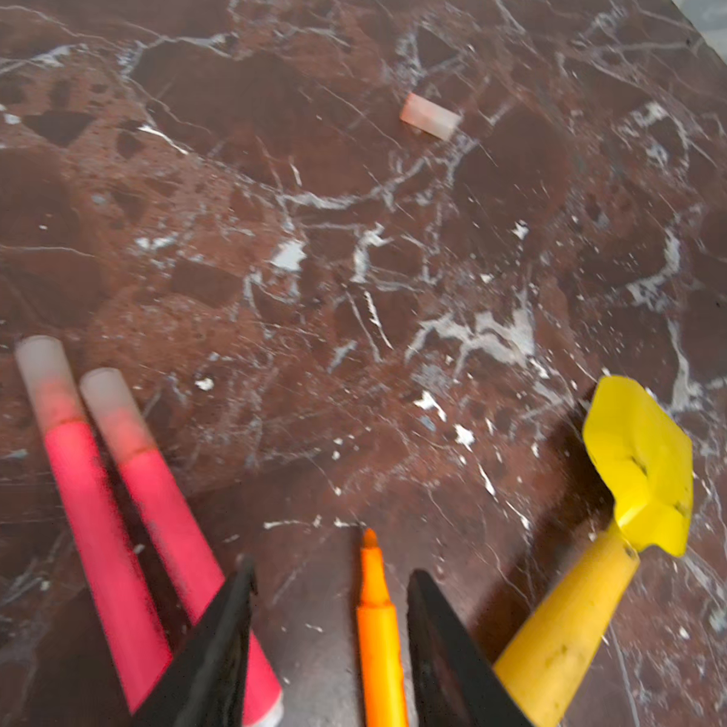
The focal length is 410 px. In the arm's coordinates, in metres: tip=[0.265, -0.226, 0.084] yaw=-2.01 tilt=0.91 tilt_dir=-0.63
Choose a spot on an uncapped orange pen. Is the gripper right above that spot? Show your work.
Uncapped orange pen: pixel (379, 629)
Spot straight below the gripper: (279, 581)
Error right in the picture ≈ 0.037 m
Error up in the picture ≈ -0.015 m
Picture right, in the arm's axes = (cos(yaw), sin(yaw)) = (cos(-2.01), sin(-2.01)) = (-0.425, -0.905)
Picture up, in the arm's axes = (-sin(yaw), cos(yaw)) = (0.905, -0.425)
Move = error right × picture right + error up × picture up = 0.037 × (-0.425, -0.905) + (-0.015) × (0.905, -0.425) = (-0.029, -0.027) m
New position = tip + move = (0.265, -0.226) + (-0.029, -0.027) = (0.236, -0.253) m
Length of the move = √((-0.029)² + (-0.027)²) = 0.040 m
Lined up (within 0.02 m)? 0.040 ≥ 0.02, so no
